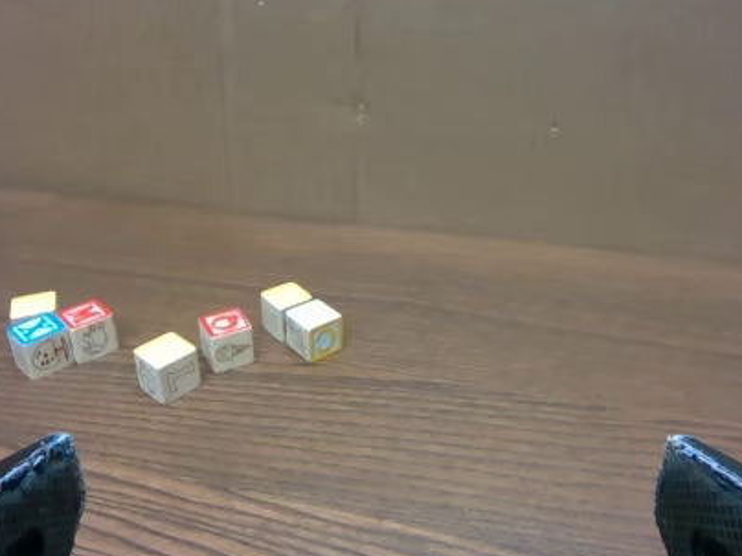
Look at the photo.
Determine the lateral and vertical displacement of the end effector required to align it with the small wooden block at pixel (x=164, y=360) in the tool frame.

Left 12.9 cm, then down 15.0 cm

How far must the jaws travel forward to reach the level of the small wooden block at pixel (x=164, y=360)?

24.1 cm

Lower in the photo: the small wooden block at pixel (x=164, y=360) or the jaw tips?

The jaw tips

